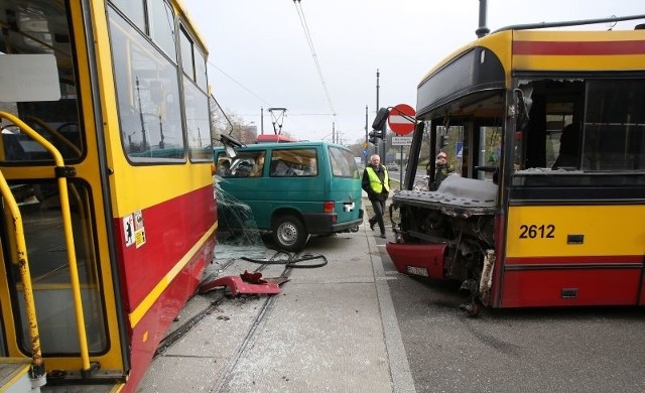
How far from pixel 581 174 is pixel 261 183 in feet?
16.2

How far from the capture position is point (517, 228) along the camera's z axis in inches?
149

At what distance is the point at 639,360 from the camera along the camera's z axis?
3.23 m

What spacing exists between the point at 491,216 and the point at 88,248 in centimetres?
343

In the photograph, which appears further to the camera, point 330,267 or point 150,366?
point 330,267

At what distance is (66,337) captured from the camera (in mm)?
2240

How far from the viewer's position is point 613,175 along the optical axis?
3.74m

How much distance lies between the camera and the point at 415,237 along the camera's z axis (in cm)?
524

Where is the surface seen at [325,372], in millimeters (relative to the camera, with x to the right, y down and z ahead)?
(19, 1361, 3092)

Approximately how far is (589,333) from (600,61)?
250 cm

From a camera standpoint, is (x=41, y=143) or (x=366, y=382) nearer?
(x=41, y=143)

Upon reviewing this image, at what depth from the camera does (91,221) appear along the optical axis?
6.97ft

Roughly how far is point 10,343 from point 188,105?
2673 mm

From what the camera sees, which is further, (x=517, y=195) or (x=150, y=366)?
(x=517, y=195)

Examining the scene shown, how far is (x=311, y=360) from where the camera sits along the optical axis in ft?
10.7

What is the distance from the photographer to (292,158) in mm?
7070

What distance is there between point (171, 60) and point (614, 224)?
435 centimetres

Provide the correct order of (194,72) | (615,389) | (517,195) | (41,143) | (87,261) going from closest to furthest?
(41,143) < (87,261) < (615,389) < (517,195) < (194,72)

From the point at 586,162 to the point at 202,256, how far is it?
4083 millimetres

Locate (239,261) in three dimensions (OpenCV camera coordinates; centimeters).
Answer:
(-134, 105, 643)

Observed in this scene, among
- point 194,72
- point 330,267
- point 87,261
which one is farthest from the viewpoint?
point 330,267

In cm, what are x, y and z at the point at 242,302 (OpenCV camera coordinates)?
(-91, 121, 456)

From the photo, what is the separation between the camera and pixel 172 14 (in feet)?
11.8
